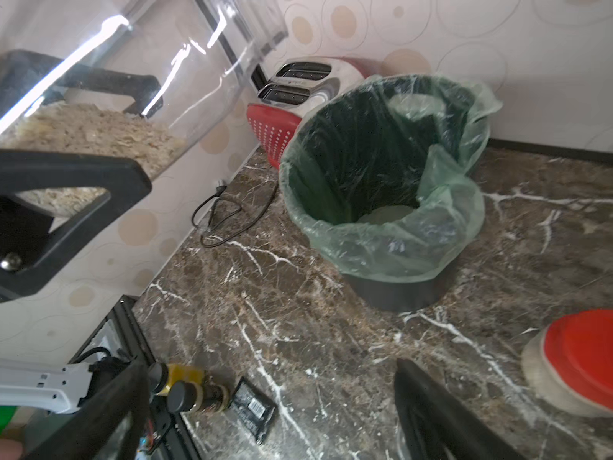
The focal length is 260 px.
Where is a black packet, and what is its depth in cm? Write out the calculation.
Pixel: (255, 409)
Edge pixels: (239, 419), (268, 397)
Apparent size = sqrt((268 - 239)**2 + (419 - 397)**2) = 36 px
Real size ~ 5.7 cm
Distance from the camera = focal length * real size / apparent size = 260 * 5.7 / 36 = 41.2 cm
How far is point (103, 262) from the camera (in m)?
0.698
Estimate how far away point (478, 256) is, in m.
0.389
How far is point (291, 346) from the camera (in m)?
0.455
